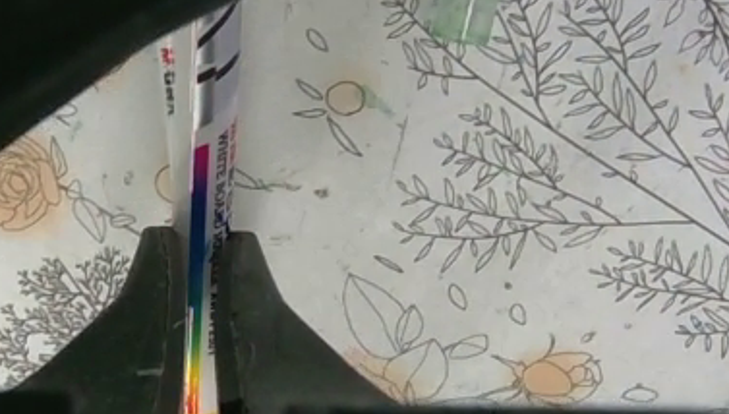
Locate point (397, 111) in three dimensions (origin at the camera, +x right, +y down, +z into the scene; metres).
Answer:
(0.007, -0.021, 0.188)

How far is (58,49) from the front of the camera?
0.057 meters

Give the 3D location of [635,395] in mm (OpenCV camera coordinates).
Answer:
(65, 46, 226)

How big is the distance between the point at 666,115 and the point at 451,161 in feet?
0.153

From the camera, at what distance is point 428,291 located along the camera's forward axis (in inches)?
8.18

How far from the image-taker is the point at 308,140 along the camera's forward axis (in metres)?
0.188

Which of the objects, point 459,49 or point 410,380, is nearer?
point 459,49

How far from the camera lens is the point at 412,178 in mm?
195

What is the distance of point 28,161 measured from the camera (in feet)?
0.600

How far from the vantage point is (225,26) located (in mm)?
122

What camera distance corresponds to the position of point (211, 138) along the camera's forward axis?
5.01 inches

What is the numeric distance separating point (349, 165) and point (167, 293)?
0.296ft

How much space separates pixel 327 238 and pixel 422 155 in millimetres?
29

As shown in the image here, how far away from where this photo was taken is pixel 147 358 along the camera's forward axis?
0.086 m

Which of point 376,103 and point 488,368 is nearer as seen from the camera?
point 376,103

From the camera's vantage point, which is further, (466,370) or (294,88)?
(466,370)

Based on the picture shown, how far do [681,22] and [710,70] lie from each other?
13mm

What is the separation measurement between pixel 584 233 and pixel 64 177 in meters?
0.121

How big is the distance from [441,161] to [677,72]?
0.173ft

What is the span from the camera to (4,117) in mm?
52

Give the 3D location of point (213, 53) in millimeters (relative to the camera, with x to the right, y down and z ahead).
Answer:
(-22, -23, 121)
